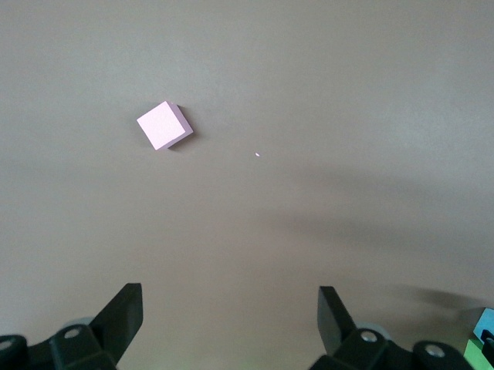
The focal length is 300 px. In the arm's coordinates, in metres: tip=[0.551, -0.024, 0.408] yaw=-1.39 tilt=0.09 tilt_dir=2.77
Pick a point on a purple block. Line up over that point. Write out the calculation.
Purple block: pixel (165, 126)
Spot straight below the gripper: (254, 184)
Offset right in the picture ≈ -0.145 m
Offset up in the picture ≈ 0.110 m
Picture right, in the arm's axes = (cos(yaw), sin(yaw)) = (cos(-1.39), sin(-1.39)) = (0.180, -0.984)
Picture up, in the arm's axes = (-sin(yaw), cos(yaw)) = (0.984, 0.180)
Move = offset right × picture right + offset up × picture up = -0.145 × (0.180, -0.984) + 0.110 × (0.984, 0.180) = (0.082, 0.162) m
New position = tip + move = (0.551, -0.024) + (0.082, 0.162) = (0.633, 0.138) m
Distance to move = √(0.082² + 0.162²) = 0.182 m
Already lined up (within 0.02 m)? 0.182 ≥ 0.02, so no
